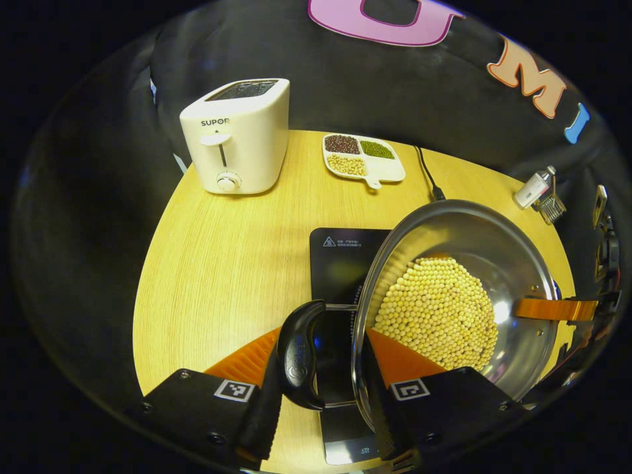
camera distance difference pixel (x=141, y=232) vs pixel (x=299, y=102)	10.0cm.
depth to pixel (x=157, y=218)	49.8cm.
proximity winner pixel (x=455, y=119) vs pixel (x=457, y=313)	Pixel (x=457, y=313).
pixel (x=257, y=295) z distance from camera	22.0cm.
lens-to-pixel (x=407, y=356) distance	8.7cm.
